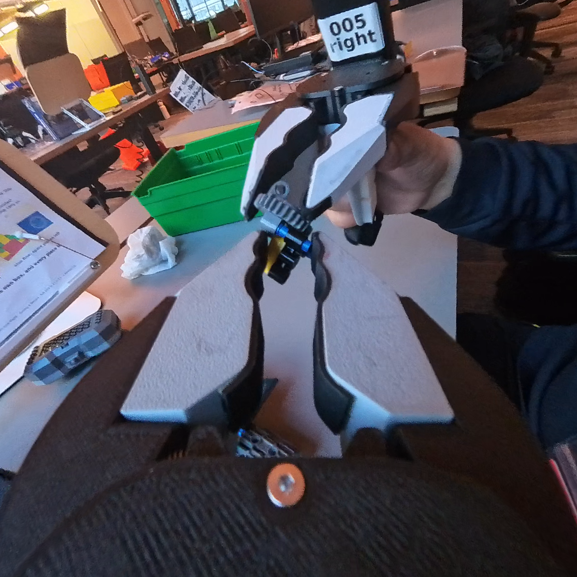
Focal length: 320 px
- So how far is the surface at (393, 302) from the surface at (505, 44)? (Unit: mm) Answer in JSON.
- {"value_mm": 1951}
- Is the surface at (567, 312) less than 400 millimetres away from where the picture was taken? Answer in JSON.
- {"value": false}
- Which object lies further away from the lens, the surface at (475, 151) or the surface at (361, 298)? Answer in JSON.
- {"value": "surface at (475, 151)"}
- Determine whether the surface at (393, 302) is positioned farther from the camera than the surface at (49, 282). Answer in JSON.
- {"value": false}
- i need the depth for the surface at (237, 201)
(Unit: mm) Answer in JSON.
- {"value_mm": 523}
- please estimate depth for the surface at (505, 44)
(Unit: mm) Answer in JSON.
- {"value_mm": 1358}
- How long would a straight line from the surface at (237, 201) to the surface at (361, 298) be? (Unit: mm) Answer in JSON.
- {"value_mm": 468}
